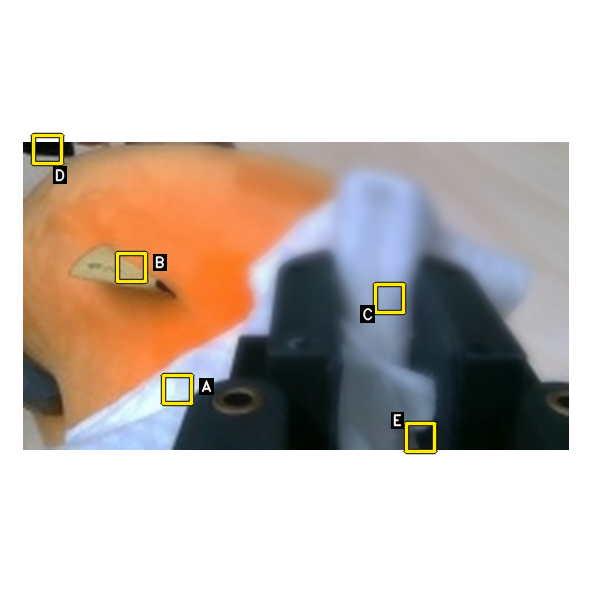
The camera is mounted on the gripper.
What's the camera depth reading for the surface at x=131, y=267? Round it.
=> 0.12 m
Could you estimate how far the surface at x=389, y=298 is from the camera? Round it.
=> 0.10 m
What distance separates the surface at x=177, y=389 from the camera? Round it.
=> 0.10 m
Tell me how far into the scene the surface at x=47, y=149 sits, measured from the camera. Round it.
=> 0.21 m
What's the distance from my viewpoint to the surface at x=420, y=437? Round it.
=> 0.09 m
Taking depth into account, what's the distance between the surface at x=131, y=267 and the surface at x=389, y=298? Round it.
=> 0.05 m
